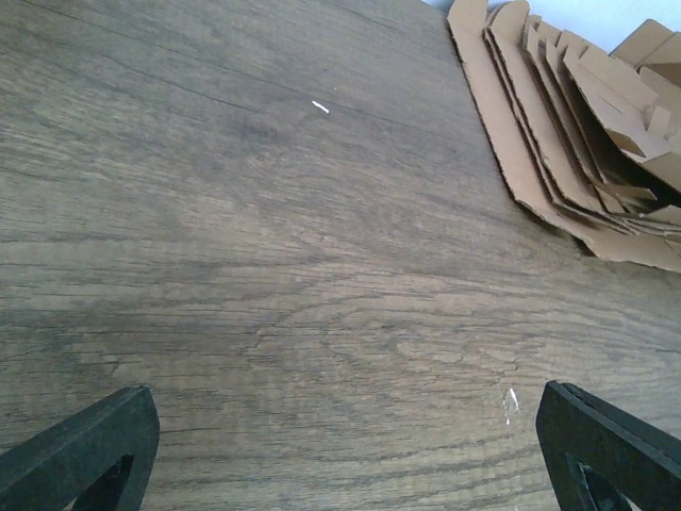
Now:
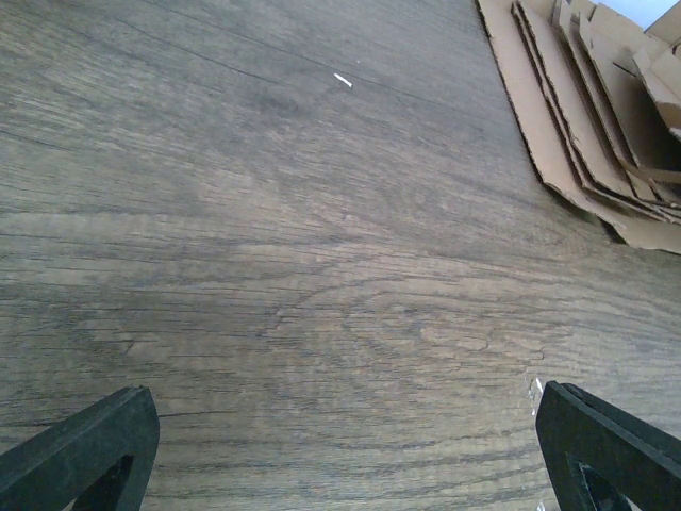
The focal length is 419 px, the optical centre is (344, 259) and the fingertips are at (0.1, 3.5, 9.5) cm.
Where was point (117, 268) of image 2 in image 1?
[102, 293]
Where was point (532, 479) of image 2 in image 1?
[507, 486]
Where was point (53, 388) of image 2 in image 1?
[40, 410]
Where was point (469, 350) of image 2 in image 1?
[444, 363]
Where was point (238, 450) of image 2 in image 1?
[220, 465]
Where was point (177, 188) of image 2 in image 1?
[160, 215]
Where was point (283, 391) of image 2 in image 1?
[264, 407]
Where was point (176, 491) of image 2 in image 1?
[159, 507]
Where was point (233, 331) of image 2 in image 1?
[215, 351]
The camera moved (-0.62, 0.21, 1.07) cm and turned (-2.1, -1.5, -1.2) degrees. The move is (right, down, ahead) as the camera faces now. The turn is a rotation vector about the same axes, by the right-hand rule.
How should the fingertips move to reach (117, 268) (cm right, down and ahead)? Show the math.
Match in image 1: (102, 293)
Lens distortion: small
Without the rotation = (102, 293) rotated by (2.1, 1.5, 1.2) degrees = (116, 272)
Parallax in y = 272 - 268 = 4 px, too small to triangulate
Depth ~ 16.9 cm
Right of the camera = (x - centre x) * depth / focal length = (117 - 344) * 16.9 / 419 = -9.2 cm
Down from the camera = (y - centre y) * depth / focal length = (268 - 259) * 16.9 / 419 = 0.4 cm
From the fingertips = (right, down, depth) - fingertips = (-9.2, 0.4, 16.9) - (0.1, 3.5, 9.5) = (-9.3, -3.1, 7.4) cm
Is that point where the fingertips would close? no
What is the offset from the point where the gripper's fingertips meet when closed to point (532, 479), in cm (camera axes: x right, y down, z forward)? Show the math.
Match in image 1: (507, 486)
Lens distortion: small
Without the rotation = (507, 486) rotated by (2.1, 1.5, 1.2) degrees = (512, 472)
Parallax in x = 512 - 532 = -20 px
Pixels from centre = 512 - 344 = 168 px
Depth = (focal length * move right - pixels from centre * move ahead) / parallax = (419 * (-0.62) - 168 * 1.07) / (-20) = (-259.78 - 179.76) / (-20) = -439.54 / (-20) = 22.0 cm
Right of the camera ~ 10.0 cm
Down from the camera ~ 11.7 cm
From the fingertips = (right, down, depth) - fingertips = (10.0, 11.7, 22.0) - (0.1, 3.5, 9.5) = (9.9, 8.2, 12.5) cm
Is that point where the fingertips would close? no
